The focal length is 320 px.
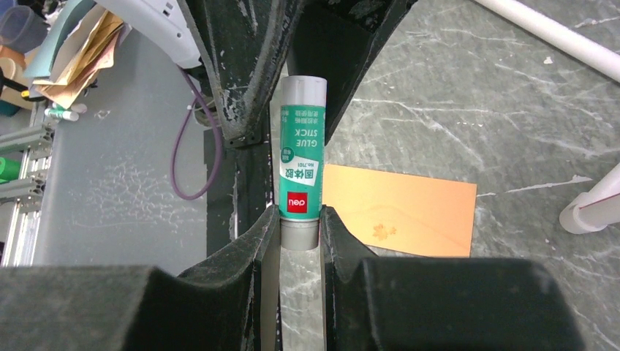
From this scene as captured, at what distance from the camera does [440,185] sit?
17.59 inches

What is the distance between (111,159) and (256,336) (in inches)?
26.16

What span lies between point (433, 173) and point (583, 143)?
19.4cm

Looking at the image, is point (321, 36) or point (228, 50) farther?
point (321, 36)

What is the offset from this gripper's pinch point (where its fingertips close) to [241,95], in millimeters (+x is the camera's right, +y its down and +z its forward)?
(-20, -46, -38)

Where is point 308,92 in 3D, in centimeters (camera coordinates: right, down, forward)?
(-0.3, -3.3, 13.0)

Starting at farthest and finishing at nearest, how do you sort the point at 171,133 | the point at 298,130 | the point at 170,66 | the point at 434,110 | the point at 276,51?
the point at 170,66, the point at 171,133, the point at 434,110, the point at 298,130, the point at 276,51

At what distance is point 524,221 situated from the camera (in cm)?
40.8

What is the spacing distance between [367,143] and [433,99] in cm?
12.1

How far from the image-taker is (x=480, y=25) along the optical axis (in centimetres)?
49.8

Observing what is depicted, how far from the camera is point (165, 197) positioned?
1.846 ft

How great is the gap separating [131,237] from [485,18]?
70.0cm

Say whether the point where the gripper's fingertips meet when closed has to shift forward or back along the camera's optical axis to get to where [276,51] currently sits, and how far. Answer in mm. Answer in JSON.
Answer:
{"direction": "back", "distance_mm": 46}

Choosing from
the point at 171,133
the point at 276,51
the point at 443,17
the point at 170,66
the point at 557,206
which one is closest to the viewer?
the point at 276,51

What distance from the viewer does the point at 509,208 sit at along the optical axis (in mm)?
417

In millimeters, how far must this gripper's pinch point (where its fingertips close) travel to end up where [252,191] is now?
385

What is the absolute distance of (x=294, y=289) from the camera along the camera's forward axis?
46.2cm

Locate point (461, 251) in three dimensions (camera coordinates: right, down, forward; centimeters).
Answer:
(19.3, 10.2, 41.7)

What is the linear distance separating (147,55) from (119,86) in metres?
0.090

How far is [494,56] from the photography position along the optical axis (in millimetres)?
479

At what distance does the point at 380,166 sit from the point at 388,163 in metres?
0.013

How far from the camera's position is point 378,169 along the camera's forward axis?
479 mm

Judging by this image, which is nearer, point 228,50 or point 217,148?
point 228,50

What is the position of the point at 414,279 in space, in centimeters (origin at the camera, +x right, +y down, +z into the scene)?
(1.0, 1.1, 3.3)

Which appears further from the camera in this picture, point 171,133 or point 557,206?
point 171,133

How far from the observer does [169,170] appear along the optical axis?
575 millimetres

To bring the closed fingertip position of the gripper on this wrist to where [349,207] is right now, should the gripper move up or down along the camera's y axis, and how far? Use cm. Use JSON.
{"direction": "down", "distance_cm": 3.1}
